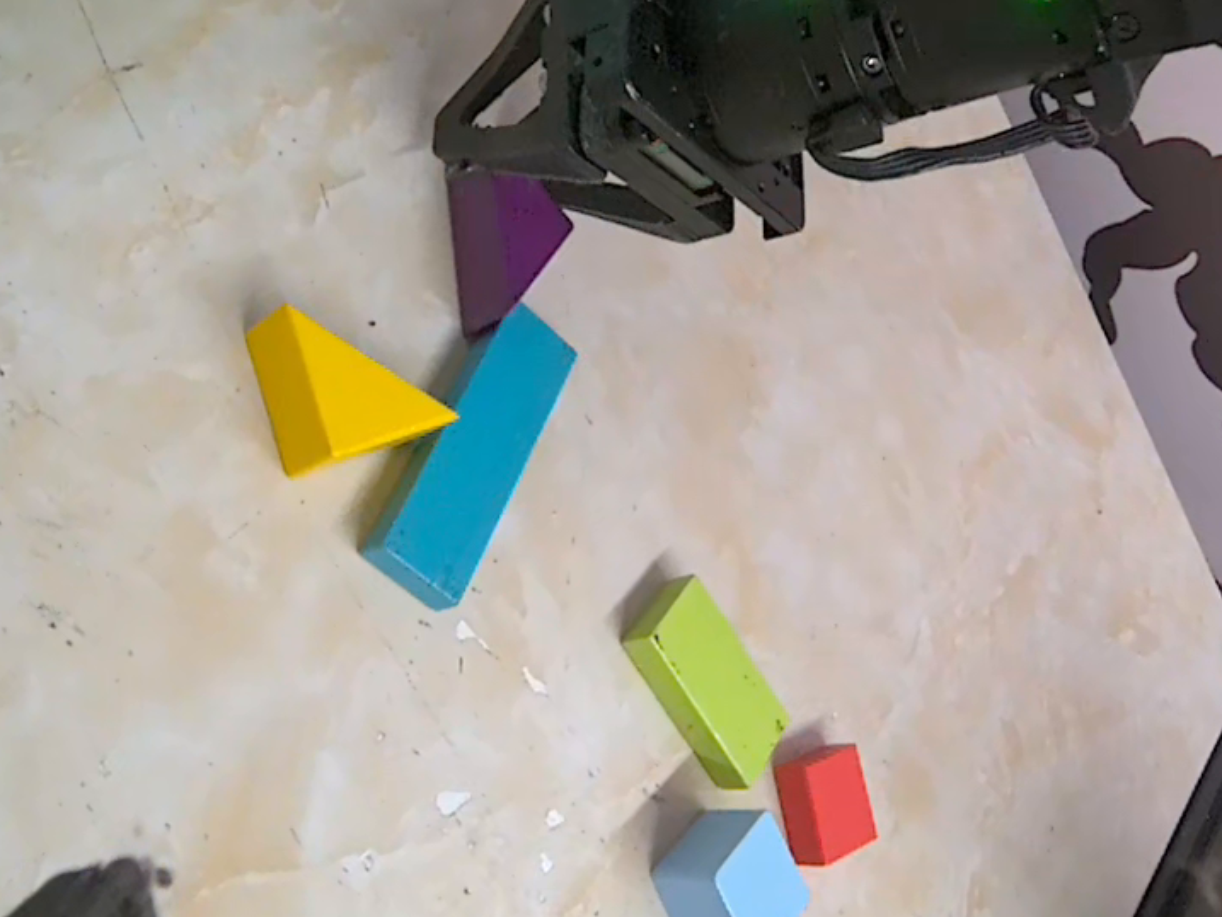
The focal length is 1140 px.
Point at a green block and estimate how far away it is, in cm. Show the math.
Pixel: (694, 660)
Endpoints: (655, 601), (763, 768)
Span in pixels = sqrt((763 - 655)**2 + (768 - 601)**2) = 199 px
Actual span ~ 6.5 cm
Distance = focal length * actual span / span in pixels = 1140 * 6.5 / 199 = 37.2 cm
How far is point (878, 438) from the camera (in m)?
0.498
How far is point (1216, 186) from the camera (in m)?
0.672
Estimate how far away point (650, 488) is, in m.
0.404
